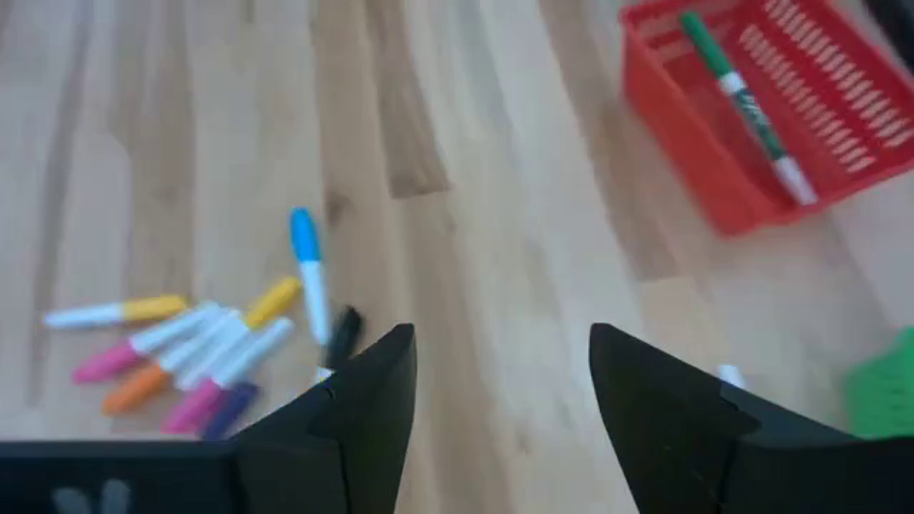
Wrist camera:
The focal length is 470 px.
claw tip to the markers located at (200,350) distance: 22.6 centimetres
